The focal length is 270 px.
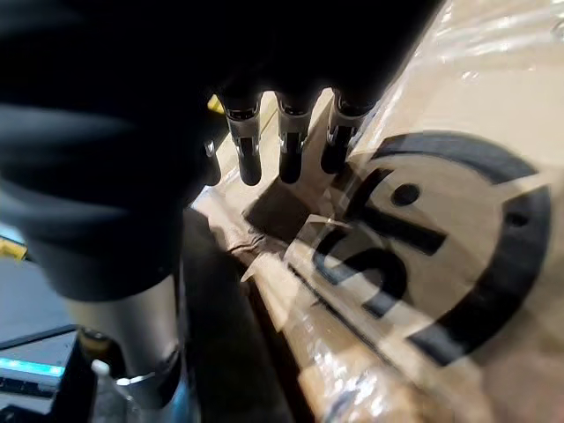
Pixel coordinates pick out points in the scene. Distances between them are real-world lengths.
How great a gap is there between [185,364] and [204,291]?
75 millimetres

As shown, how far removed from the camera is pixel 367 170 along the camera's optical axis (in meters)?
0.15

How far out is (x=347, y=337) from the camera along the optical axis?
0.11m

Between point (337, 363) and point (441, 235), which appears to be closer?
point (337, 363)

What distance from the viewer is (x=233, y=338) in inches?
3.95

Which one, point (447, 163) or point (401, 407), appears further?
point (447, 163)

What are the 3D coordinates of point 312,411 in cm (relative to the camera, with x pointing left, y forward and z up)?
(-1.2, 8.3, -5.9)

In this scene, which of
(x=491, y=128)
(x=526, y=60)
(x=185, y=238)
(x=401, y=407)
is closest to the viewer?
(x=401, y=407)

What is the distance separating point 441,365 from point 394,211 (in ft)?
0.18

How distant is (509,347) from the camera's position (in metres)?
0.07

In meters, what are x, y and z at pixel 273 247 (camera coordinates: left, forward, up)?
(0.001, 0.182, -0.018)

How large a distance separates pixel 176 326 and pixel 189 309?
0.04 metres

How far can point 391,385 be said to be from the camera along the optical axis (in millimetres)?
83

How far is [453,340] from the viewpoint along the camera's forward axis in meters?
0.10

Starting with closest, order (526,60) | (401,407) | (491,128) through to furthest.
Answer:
(401,407), (491,128), (526,60)

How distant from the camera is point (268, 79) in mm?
53

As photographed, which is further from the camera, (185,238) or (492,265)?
(185,238)

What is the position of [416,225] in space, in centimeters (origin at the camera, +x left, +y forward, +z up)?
(-5.2, 9.8, -0.1)

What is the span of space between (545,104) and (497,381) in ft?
0.36

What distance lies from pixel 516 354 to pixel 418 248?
90mm

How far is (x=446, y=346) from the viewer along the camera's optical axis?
0.309 ft

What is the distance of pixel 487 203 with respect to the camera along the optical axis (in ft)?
0.28
